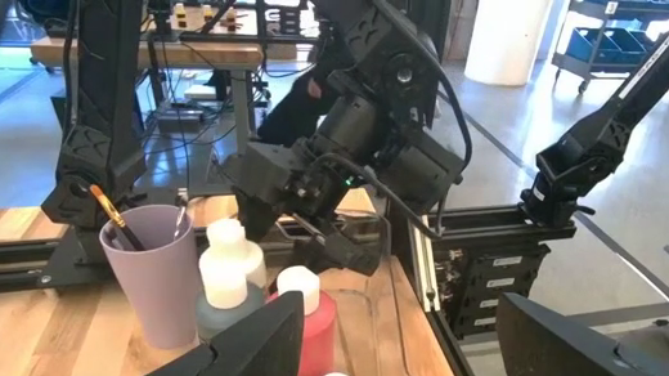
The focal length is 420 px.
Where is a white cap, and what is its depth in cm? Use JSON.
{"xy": [299, 278], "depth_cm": 27.5}
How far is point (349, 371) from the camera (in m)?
0.414
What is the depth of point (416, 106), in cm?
35.2
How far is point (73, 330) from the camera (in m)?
0.435
